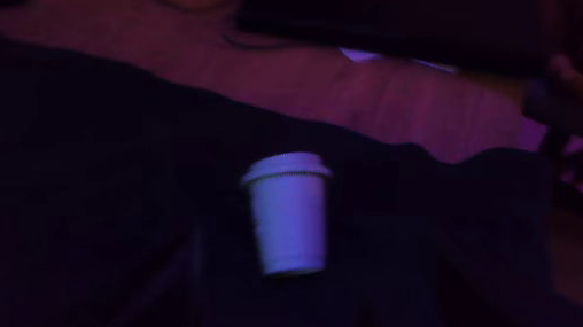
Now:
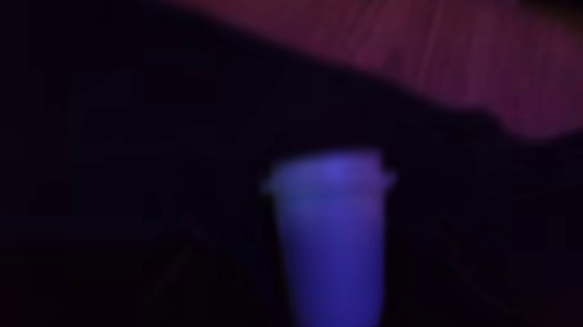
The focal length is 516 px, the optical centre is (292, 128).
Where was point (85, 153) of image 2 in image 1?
[130, 178]
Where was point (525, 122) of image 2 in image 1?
[454, 154]
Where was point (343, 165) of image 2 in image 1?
[292, 158]
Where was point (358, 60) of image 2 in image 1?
[327, 118]
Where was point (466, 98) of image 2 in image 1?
[408, 139]
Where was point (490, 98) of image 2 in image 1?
[428, 139]
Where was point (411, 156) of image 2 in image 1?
[359, 173]
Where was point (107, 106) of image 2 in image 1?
[145, 150]
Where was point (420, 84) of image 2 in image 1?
[374, 132]
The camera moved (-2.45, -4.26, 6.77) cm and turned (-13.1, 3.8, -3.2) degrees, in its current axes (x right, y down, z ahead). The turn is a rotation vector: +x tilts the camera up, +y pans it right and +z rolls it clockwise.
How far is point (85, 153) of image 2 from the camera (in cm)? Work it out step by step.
Same point in image 1: (130, 178)
Lens distortion: small
With the camera's turn undone = (130, 178) rotated by (13.1, -3.8, 3.2) degrees = (91, 49)
Parallax in y = 49 - 153 = -104 px
Pixels from centre = 49 - 128 = -79 px
Depth = (focal length × move down - pixels from centre × move ahead) / parallax = (516 × (-4.26) - (-79) × 6.77) / (-104) = (-2198.16 - (-534.83)) / (-104) = -1663.33 / (-104) = 16.0 cm
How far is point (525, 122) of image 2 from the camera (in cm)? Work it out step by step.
Same point in image 1: (454, 154)
Lens distortion: small
With the camera's turn undone = (454, 154) rotated by (13.1, -3.8, 3.2) degrees = (420, 44)
Parallax in x = 420 - 525 = -105 px
Pixels from centre = 420 - 292 = 128 px
Depth = (focal length × move right - pixels from centre × move ahead) / parallax = (516 × (-2.45) - 128 × 6.77) / (-105) = (-1264.2 - 866.56) / (-105) = -2130.76 / (-105) = 20.3 cm
